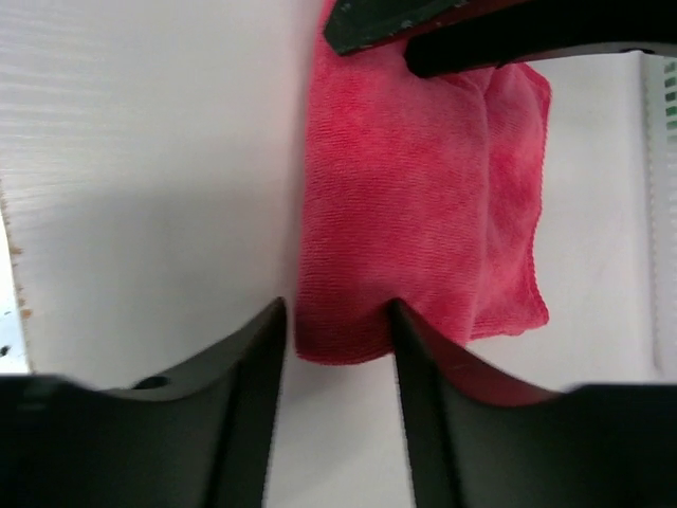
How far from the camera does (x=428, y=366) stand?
86 mm

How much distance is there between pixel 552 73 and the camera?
0.254 m

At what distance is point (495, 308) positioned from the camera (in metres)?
0.207

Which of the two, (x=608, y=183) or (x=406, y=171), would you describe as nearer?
(x=406, y=171)

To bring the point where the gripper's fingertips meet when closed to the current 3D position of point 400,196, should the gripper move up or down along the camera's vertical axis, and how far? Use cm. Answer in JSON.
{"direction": "up", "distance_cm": 3.7}

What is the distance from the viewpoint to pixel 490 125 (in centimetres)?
20.1

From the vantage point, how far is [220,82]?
15.0cm

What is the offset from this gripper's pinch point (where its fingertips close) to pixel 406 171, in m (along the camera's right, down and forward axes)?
(0.026, -0.046, 0.002)

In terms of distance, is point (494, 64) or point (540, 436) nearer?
point (540, 436)

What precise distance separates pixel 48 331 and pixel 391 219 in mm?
115

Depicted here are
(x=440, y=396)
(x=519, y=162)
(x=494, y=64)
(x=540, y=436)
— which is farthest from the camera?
(x=519, y=162)

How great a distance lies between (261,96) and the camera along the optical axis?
0.158 meters

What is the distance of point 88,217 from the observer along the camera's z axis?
13.0 centimetres

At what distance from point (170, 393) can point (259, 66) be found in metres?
0.131

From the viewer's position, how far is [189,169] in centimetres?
14.5

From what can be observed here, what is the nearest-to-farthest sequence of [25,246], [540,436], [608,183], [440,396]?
[540,436], [440,396], [25,246], [608,183]

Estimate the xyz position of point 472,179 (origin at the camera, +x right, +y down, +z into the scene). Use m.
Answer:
(0.054, -0.029, 0.168)

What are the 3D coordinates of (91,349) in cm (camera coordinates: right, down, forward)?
(-7.8, 3.1, 13.0)

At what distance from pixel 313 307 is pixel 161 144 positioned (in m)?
0.075

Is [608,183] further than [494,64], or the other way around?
[608,183]

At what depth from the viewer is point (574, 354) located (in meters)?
0.272

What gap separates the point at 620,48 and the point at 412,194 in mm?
77

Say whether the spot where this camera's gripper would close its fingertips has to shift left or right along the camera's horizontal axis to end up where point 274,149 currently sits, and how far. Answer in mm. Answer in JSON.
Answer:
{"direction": "left", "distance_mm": 23}

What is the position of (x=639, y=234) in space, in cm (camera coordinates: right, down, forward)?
(23.3, -1.2, 31.6)

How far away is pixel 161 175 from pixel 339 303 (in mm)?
74

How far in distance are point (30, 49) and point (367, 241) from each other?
0.117 m

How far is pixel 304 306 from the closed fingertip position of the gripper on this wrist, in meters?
0.013
